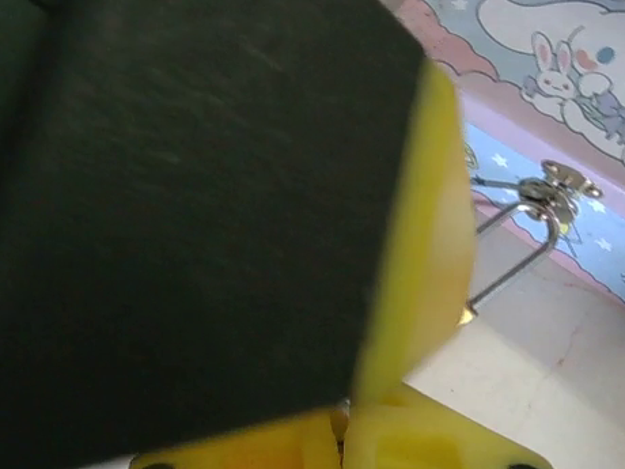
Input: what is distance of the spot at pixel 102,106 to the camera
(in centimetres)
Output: 4
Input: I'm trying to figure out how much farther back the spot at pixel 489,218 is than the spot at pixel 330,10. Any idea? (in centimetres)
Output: 19
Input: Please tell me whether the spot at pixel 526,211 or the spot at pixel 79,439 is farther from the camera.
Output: spot at pixel 526,211
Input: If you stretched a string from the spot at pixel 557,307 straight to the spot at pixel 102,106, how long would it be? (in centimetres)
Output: 23
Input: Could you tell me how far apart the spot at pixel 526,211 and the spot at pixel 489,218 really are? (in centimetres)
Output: 3
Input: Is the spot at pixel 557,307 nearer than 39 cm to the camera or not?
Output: Yes.
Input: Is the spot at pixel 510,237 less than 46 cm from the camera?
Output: Yes.
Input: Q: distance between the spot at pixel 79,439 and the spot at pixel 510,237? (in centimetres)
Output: 23
